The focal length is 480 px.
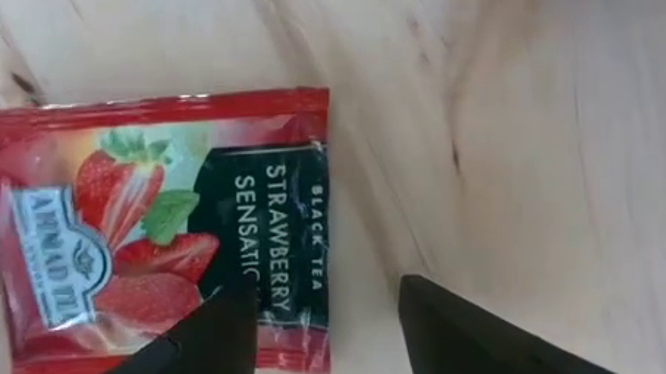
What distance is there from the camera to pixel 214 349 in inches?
2.68

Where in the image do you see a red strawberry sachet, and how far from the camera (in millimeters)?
[159,273], 103 millimeters

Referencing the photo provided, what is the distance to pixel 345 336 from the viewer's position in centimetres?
11.5

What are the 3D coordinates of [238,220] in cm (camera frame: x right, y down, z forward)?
(-2.1, 0.7, 10.3)

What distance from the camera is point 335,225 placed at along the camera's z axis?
0.11 meters

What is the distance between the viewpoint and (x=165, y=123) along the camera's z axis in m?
0.10

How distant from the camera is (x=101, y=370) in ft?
0.35

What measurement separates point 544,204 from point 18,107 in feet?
0.40

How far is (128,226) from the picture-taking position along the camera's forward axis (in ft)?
0.33

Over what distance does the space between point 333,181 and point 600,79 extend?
0.198 feet

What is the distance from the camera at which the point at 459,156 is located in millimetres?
109

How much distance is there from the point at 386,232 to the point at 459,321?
0.109ft

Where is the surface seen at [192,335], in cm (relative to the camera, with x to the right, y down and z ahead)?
(-2.2, 2.3, 7.1)

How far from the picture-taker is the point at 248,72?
10.3 cm

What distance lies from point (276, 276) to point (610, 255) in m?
0.08
